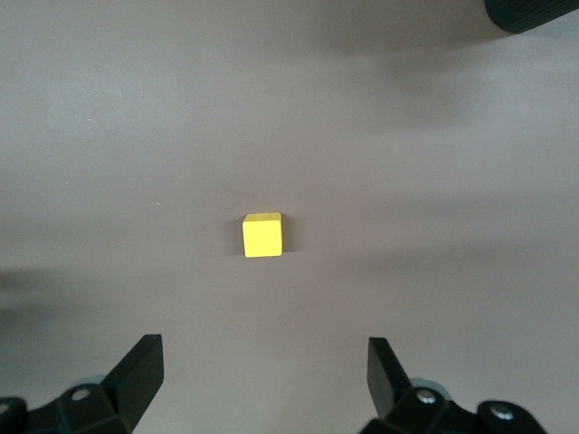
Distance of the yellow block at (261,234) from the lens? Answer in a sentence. It's 0.463 metres away.
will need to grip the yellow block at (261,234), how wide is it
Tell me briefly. About 0.053 metres across.
